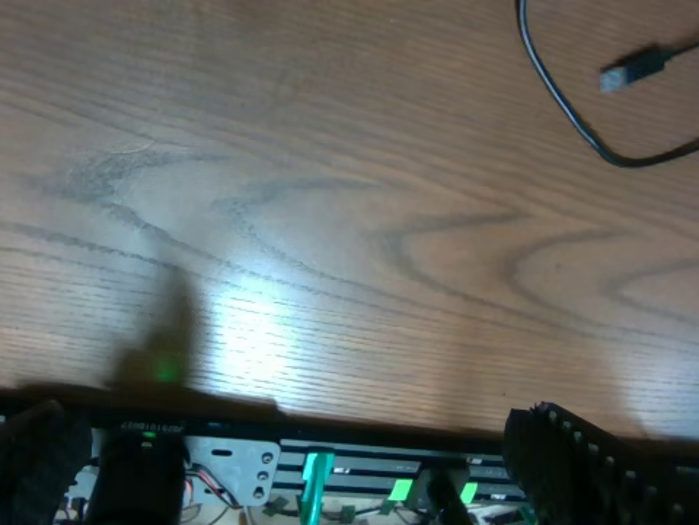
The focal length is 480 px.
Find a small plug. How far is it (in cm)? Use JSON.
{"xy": [641, 64], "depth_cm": 30.5}
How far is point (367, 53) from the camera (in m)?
0.28
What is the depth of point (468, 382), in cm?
39.7
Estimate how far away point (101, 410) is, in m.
0.36
